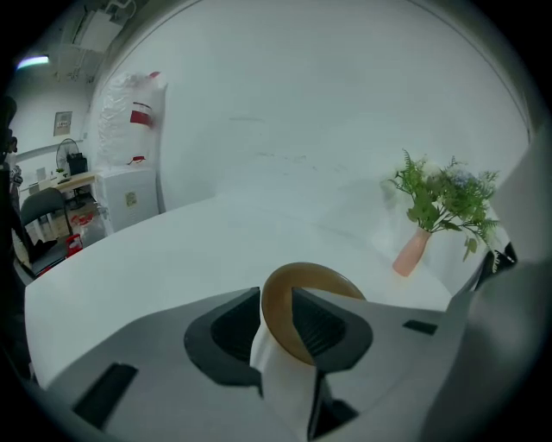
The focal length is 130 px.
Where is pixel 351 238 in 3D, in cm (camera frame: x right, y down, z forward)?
(25.3, 5.5, 39.4)

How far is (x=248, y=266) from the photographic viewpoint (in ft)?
0.689

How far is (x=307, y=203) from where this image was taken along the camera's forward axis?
42.6cm

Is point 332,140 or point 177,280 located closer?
point 177,280

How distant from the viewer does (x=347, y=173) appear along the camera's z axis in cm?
36.1

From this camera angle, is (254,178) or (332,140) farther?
(254,178)

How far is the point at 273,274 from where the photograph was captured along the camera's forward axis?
145 mm

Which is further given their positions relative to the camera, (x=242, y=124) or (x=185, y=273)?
(x=242, y=124)

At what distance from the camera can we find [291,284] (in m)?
0.150

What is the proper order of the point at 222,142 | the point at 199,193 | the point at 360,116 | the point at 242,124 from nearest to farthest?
the point at 360,116 → the point at 242,124 → the point at 222,142 → the point at 199,193

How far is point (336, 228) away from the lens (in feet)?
1.404

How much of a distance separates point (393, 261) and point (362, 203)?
21.0 centimetres

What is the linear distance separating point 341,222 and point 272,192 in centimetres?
25.7

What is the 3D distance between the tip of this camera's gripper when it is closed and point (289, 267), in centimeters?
4.6

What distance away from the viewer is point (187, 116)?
41.3cm

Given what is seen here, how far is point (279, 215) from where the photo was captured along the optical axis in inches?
17.73

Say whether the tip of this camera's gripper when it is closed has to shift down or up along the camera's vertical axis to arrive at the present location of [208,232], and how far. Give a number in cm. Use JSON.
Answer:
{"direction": "up", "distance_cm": 3.0}

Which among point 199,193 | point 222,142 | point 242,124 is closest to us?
point 242,124

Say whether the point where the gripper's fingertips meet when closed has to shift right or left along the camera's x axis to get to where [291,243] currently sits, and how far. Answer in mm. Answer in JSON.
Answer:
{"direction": "right", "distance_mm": 29}

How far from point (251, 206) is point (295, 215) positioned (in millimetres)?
164

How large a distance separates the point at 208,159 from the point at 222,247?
1.345ft

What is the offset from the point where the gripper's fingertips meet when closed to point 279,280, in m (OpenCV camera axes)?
(-0.004, 0.016, 0.035)

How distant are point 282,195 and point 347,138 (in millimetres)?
277

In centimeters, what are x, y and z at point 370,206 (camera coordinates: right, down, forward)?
(31.4, -5.1, 37.2)

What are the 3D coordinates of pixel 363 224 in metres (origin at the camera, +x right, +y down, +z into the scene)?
(0.304, 0.009, 0.399)

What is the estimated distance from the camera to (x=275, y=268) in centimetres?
22.0

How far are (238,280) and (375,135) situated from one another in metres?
0.520
